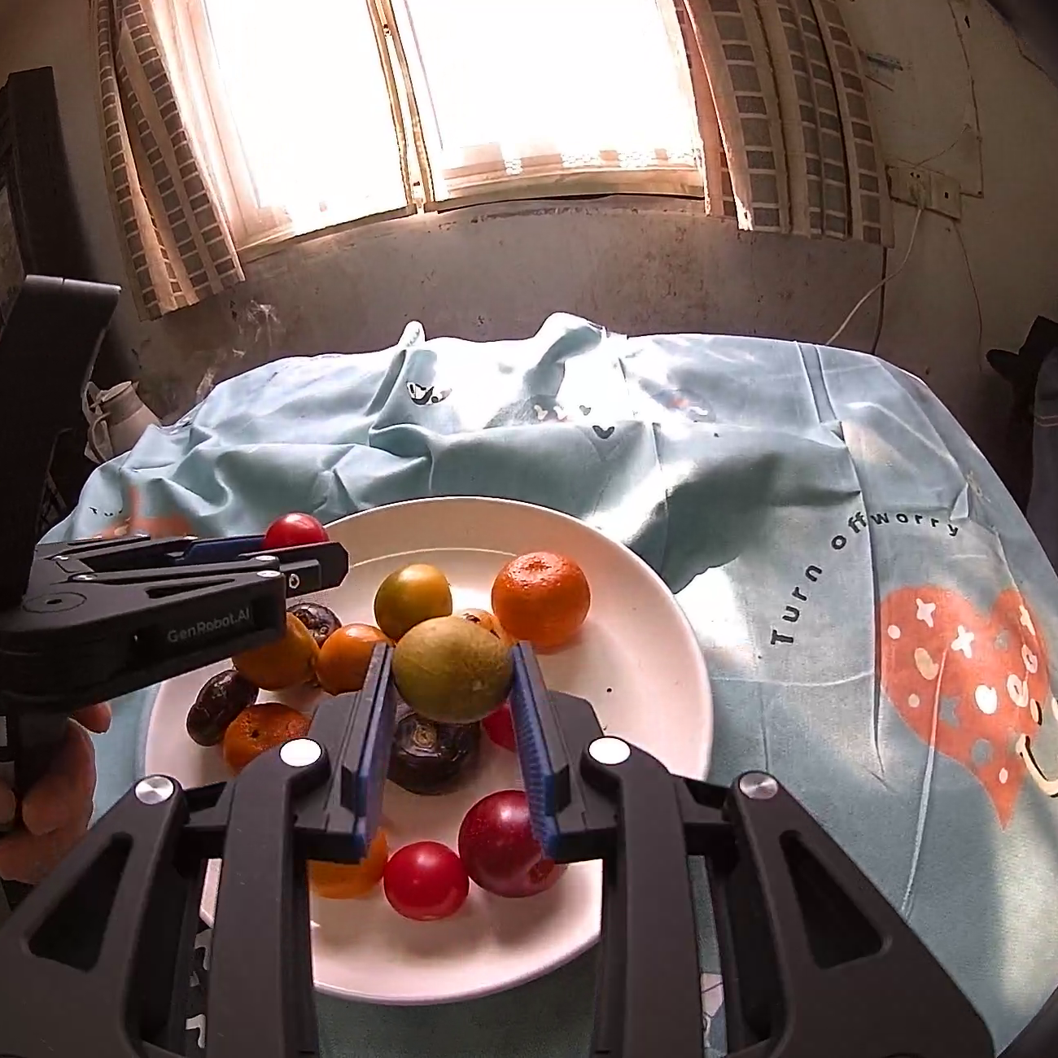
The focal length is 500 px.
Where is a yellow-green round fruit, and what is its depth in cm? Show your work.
Location: (454, 671)
Opposite edges: (393, 669), (512, 669)
Size in the image = 512 - 393 = 119 px
Physical size ≈ 2.7 cm
Distance from the camera = focal length · physical size / size in the image = 500 · 2.7 / 119 = 11.3 cm
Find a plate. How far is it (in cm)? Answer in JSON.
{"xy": [658, 653], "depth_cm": 20.1}
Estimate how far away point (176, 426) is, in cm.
56.8
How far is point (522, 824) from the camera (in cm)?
14.0
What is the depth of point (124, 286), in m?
1.121
